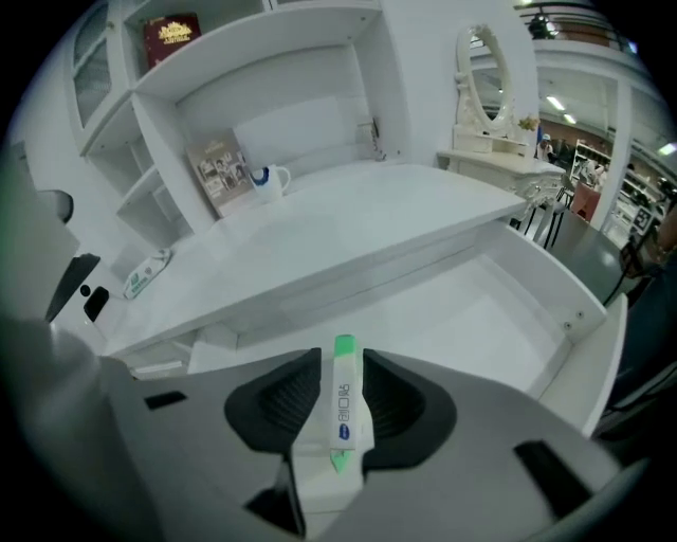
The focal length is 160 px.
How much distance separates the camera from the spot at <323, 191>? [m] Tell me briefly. 0.377 meters, roughly.
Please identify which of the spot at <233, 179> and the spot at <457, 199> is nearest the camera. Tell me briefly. The spot at <457, 199>.
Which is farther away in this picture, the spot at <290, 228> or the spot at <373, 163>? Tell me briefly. Looks like the spot at <373, 163>.
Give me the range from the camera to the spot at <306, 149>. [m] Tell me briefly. The camera is 0.543 meters from the spot at <306, 149>.
